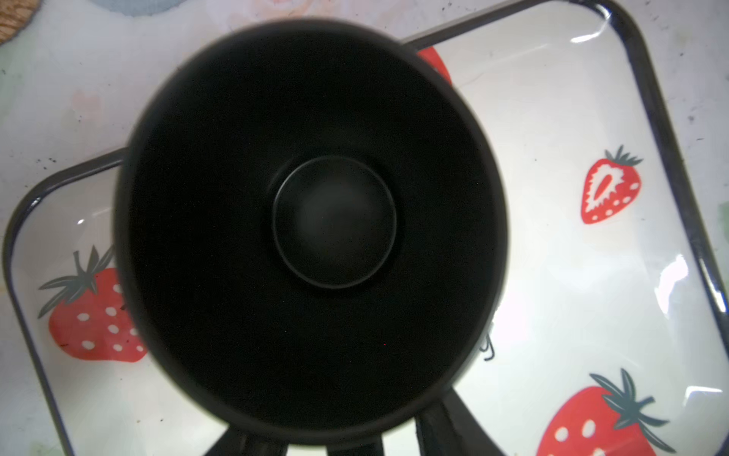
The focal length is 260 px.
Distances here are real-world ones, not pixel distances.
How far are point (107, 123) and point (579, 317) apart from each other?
0.297m

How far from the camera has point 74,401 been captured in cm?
13.5

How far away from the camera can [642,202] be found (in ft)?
0.492

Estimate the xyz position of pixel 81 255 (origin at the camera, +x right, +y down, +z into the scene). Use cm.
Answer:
(-15.3, 1.9, 14.3)

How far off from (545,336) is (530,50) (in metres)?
0.156

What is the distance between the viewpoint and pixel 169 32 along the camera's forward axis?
0.490 feet

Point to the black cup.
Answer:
[308, 220]

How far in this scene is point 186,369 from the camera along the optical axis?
0.052 meters

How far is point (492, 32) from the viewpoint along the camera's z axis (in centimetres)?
13.9

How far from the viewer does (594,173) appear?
0.151 m

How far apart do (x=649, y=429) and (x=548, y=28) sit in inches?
8.88

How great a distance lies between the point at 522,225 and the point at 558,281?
38 mm

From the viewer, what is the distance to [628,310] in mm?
152

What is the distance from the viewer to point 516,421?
5.93 inches

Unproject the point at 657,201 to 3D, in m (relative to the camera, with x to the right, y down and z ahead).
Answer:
(0.175, -0.009, 0.148)
